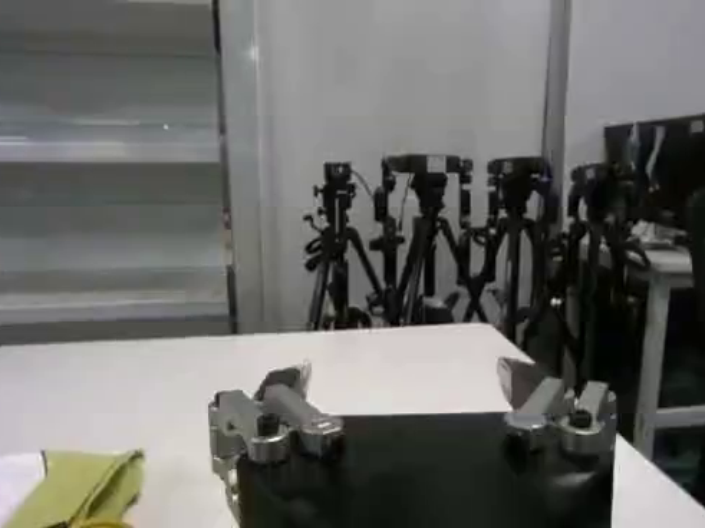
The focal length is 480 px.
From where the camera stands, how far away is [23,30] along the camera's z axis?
139.4 cm

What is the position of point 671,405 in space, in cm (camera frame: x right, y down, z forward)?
(106.2, 47.1, 147.3)

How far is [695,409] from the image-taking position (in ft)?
4.802

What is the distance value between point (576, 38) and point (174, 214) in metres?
1.576

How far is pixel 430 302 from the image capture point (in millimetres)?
1402

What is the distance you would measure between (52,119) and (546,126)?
166.7cm

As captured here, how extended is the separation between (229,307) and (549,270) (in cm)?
90.6

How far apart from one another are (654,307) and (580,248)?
27.5 cm

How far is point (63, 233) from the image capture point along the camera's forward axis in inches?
59.66

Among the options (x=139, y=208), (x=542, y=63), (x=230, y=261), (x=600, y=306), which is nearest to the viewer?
(x=230, y=261)

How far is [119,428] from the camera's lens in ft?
1.559

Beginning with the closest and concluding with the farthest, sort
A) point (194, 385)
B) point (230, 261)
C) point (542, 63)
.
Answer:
1. point (194, 385)
2. point (230, 261)
3. point (542, 63)

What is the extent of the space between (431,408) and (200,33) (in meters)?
1.355

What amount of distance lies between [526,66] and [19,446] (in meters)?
1.857

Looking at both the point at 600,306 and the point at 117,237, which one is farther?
the point at 117,237

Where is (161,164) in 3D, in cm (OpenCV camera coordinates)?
(-57.5, -30.2, 150.4)

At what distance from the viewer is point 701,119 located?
1.252 metres

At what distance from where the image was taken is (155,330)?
151.4 centimetres

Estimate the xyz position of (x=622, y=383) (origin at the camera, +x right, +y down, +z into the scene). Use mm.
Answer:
(865, 384, 1437)

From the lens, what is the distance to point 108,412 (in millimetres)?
510

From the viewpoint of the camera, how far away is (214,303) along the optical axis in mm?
1160

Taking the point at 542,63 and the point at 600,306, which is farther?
the point at 542,63

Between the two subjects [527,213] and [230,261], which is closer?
[230,261]
